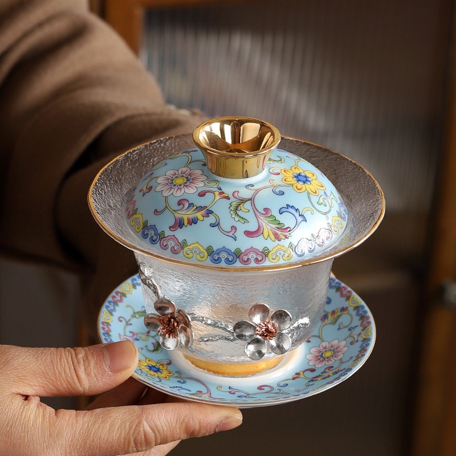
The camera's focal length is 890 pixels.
Input: Tell me the actual length of the gaiwan lid @ (236, 201).
[A] 16.3cm [B] 7.9cm [C] 33.5cm [D] 68.7cm
Output: [B] 7.9cm
Input: Hey, how wide's the silver plum blossom ornament @ (264, 332)?
[A] 2.0cm [B] 1.0cm [C] 0.5cm
Output: [A] 2.0cm
Input: Find the depth of the gaiwan lid @ (236, 201).
[A] 3.1cm [B] 6.7cm [C] 32.1cm [D] 14.7cm
Output: [C] 32.1cm
Input: What is the longest dimension of the porcelain saucer @ (257, 389)?
[A] 10.8cm [B] 106.4cm [C] 23.2cm [D] 49.7cm
Output: [A] 10.8cm
Input: So how far away from us is the porcelain saucer @ (257, 389) in this picture?
[A] 63.4cm [B] 18.8cm [C] 34.6cm
Output: [C] 34.6cm
